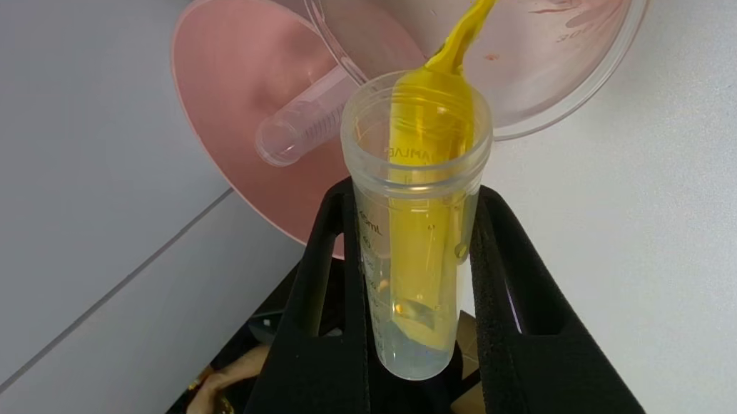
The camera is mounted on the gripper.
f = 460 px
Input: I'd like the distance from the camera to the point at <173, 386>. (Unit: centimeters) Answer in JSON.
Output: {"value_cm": 62}
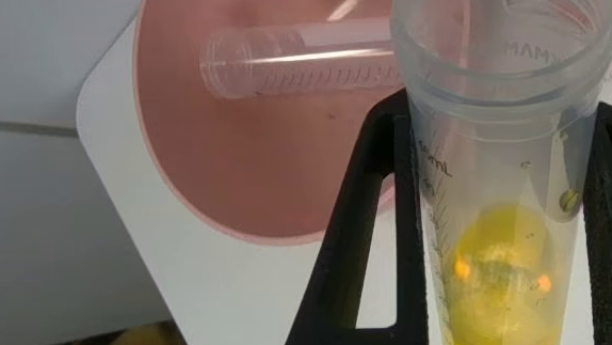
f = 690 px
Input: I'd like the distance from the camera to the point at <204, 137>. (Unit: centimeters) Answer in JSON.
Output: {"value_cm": 31}
